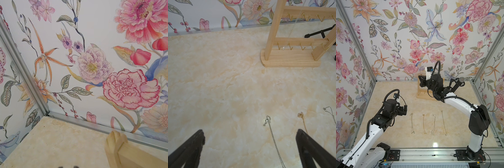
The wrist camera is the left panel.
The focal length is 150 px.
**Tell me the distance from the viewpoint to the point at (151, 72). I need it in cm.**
37.1 cm, roughly.

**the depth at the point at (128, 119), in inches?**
About 19.4 in.

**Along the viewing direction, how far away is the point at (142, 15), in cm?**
31.9 cm.

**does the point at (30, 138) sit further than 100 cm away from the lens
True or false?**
false

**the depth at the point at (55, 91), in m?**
That's 0.633 m.

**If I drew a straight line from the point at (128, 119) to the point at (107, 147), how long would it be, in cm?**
About 35.6 cm.

